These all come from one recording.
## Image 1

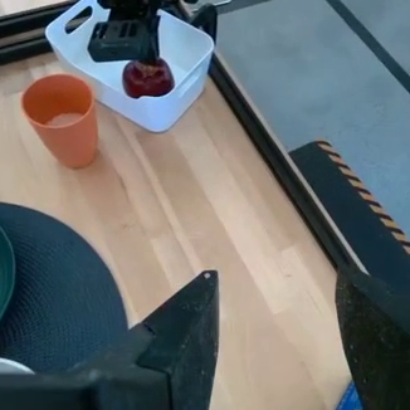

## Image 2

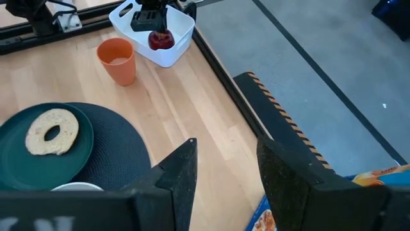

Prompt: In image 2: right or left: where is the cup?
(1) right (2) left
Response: 2

